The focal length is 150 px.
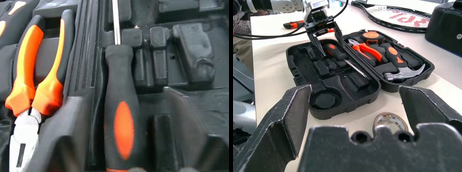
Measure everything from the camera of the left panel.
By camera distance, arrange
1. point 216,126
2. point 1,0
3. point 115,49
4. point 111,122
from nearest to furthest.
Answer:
point 216,126, point 111,122, point 115,49, point 1,0

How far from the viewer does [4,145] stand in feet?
0.345

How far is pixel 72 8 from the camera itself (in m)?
0.151

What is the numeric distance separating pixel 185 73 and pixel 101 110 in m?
0.066

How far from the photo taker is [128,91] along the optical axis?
0.339 feet

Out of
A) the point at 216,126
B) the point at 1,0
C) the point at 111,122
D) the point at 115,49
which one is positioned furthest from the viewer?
the point at 1,0

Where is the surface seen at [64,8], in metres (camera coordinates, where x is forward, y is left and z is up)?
(0.154, 0.051, 0.078)

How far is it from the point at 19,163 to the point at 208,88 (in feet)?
0.449

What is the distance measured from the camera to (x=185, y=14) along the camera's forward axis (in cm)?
13.6

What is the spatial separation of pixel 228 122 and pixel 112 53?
0.093 m

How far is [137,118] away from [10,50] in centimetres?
12.7

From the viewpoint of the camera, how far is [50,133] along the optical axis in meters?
0.066

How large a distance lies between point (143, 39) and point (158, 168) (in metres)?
0.093

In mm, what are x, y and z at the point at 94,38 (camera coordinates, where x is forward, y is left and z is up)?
(124, 16, 39)

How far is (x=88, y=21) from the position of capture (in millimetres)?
132

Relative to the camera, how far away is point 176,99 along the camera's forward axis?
0.091 meters

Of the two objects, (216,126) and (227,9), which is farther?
(227,9)

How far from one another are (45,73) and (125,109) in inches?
2.98

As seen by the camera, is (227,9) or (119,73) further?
(227,9)

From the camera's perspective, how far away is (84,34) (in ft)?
0.414

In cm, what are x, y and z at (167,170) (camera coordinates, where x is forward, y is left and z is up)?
(8.8, -3.1, -4.9)

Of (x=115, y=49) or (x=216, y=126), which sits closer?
(x=216, y=126)

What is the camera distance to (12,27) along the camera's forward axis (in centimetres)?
15.1
